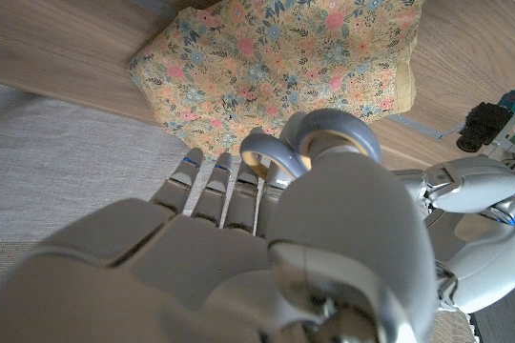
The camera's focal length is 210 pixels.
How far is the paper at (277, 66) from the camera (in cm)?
31.5
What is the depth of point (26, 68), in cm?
36.7
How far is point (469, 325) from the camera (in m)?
0.692
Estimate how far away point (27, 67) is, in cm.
36.6
